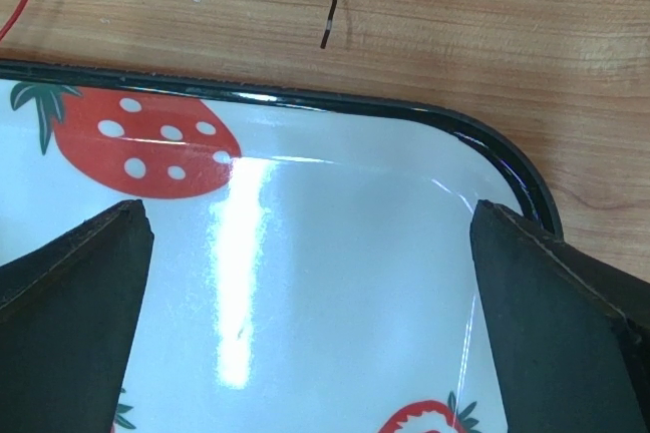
The distance separating the white strawberry-printed tray located at (312, 400) from the fingertips is 8.7 centimeters.
